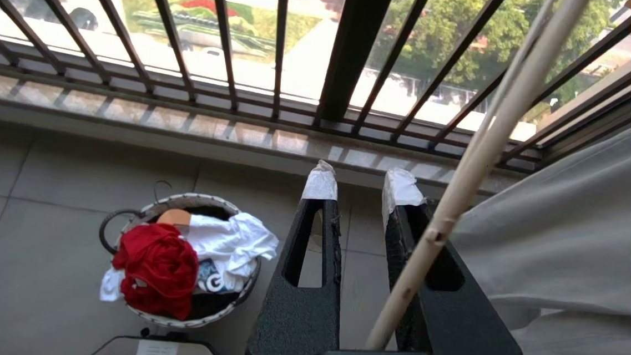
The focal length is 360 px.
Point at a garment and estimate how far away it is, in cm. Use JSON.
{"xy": [156, 257], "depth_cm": 86.3}
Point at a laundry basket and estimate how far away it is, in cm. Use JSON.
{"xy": [213, 305], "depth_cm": 94.6}
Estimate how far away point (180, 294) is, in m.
0.875
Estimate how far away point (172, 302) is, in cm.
87.9
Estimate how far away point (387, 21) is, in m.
0.749
